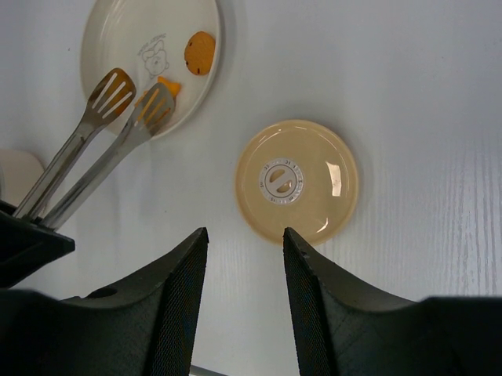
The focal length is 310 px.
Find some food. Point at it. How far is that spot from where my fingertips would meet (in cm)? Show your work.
Where the fingertips would meet: pixel (243, 232), depth ~ 14.9 cm
Food: pixel (199, 51), depth ~ 31.5 cm
Forward = object depth - fingertip depth = 31.5 - 14.9 = 16.6 cm
Right of the fingertips ~ -4.9 cm
Down from the fingertips ~ -16.4 cm
Straight-line distance = sqrt(forward**2 + right**2 + down**2) = sqrt(16.6**2 + (-4.9)**2 + (-16.4)**2) = 23.8 cm
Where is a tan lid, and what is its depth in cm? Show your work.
Position in the image: (296, 182)
Edges: (235, 182), (358, 182)
Size in the image = 358 - 235 = 123 px
Physical size ~ 11.4 cm
Depth = focal length * physical size / size in the image = 310 * 11.4 / 123 = 28.7 cm
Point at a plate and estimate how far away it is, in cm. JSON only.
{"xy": [140, 37], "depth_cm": 35.9}
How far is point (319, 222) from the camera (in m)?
0.270
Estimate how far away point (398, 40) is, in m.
0.248
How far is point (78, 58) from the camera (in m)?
0.412
